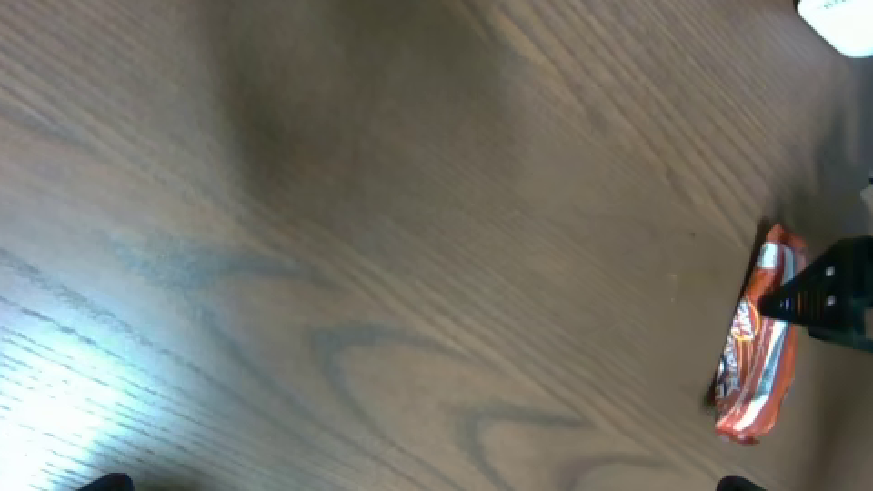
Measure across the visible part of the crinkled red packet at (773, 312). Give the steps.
Actual span ≈ 17.5 cm
Opposite edges: (733, 441), (797, 238)
Span in pixels = √((797 − 733)² + (441 − 238)²) = 213 px
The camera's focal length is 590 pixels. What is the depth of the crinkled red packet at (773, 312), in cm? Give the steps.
Distance = focal length × actual span ÷ span in pixels = 590 × 17.5 ÷ 213 = 48.5 cm
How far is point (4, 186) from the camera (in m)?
0.285
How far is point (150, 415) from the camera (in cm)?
32.2
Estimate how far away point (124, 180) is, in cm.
30.4
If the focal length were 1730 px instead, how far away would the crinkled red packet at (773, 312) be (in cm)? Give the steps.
Distance = focal length × actual span ÷ span in pixels = 1730 × 17.5 ÷ 213 = 142.1 cm
